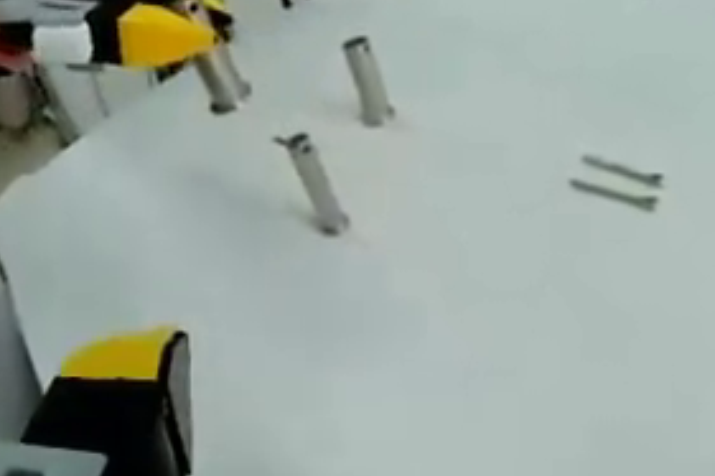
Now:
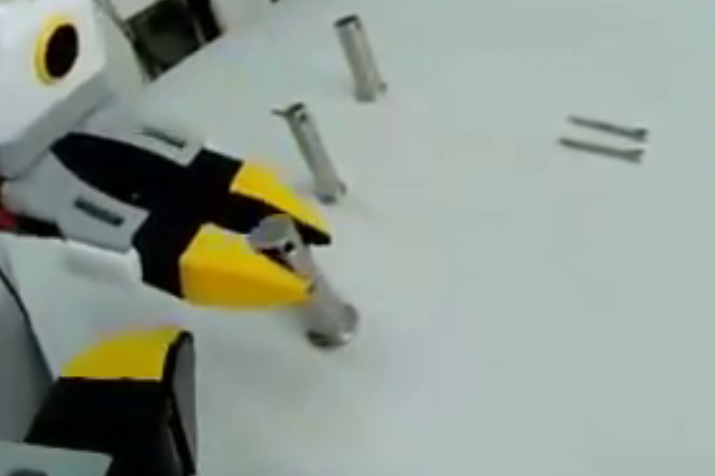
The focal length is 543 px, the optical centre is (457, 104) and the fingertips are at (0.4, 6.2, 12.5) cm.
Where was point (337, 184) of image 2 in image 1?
[339, 217]
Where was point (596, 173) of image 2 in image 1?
[607, 215]
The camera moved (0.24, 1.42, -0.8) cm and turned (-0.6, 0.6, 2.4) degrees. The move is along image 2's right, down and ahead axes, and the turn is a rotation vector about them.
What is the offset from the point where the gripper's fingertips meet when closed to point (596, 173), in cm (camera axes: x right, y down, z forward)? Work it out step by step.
Match in image 1: (607, 215)
Lens distortion: small
Without the rotation = (607, 215) rotated by (0.6, -0.6, -2.4) degrees = (605, 203)
Parallax in y = 203 − 173 = 30 px
Pixels from centre = 203 − 104 = 99 px
Depth = (focal length × move down − pixels from centre × move ahead) ÷ parallax = (543 × 1.42 − 99 × (-0.8)) ÷ 30 = (771.06 − (-79.2)) ÷ 30 = 850.26 ÷ 30 = 28.3 cm
Right of the camera ≈ 7.5 cm
Down from the camera ≈ 3.7 cm
From the fingertips = (right, down, depth) − fingertips = (7.5, 3.7, 28.3) − (0.4, 6.2, 12.5) = (7.1, -2.5, 15.8) cm
Between the fingers? no
